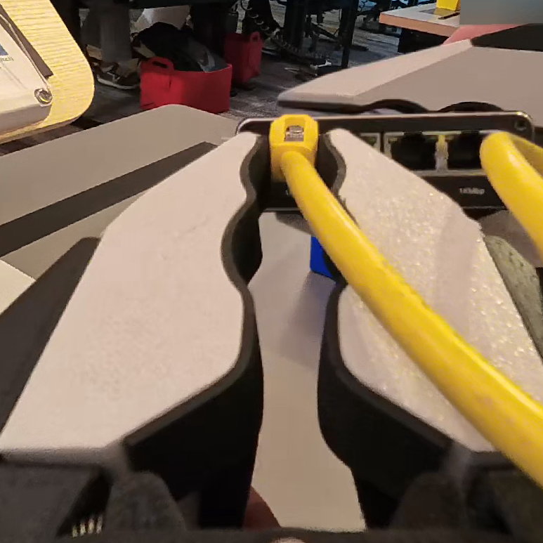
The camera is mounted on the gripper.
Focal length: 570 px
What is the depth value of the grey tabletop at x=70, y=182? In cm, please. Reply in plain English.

From the lens, the grey tabletop at x=70, y=182 is about 66 cm away.

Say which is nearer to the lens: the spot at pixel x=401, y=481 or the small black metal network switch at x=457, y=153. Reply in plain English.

Between the spot at pixel x=401, y=481 and the small black metal network switch at x=457, y=153, the one more in the foreground is the spot at pixel x=401, y=481.

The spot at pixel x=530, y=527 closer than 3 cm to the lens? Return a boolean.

false

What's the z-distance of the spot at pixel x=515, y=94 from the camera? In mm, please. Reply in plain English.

In this image, the depth of the spot at pixel x=515, y=94 is roughly 173 mm.

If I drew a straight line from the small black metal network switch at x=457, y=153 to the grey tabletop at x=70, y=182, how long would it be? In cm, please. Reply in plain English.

Measured in 3D, the distance from the small black metal network switch at x=457, y=153 to the grey tabletop at x=70, y=182 is 59 cm.

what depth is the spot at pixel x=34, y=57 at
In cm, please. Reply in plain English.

From the viewpoint of this photo, the spot at pixel x=34, y=57 is 39 cm away.

